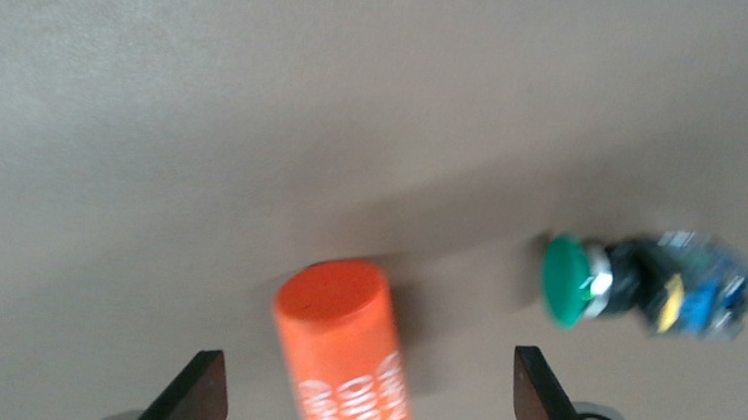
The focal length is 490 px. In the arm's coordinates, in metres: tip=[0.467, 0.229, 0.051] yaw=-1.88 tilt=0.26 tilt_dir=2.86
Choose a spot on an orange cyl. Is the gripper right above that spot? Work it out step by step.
Orange cyl: pixel (333, 317)
Going straight down, the gripper lands at: (376, 310)
Offset right in the image: about -0.016 m
Offset up in the image: about 0.001 m
Image right, in the arm's axes = (cos(yaw), sin(yaw)) = (cos(-1.88), sin(-1.88)) = (-0.304, -0.953)
Image up, in the arm's axes = (-sin(yaw), cos(yaw)) = (0.953, -0.304)
Move = offset right * image right + offset up * image up = -0.016 * (-0.304, -0.953) + 0.001 * (0.953, -0.304) = (0.006, 0.015) m
New position = tip + move = (0.467, 0.229) + (0.006, 0.015) = (0.473, 0.244) m
Distance to move = sqrt(0.006^2 + 0.015^2) = 0.016 m
Lined up (within 0.02 m)? 0.016 < 0.02, so yes
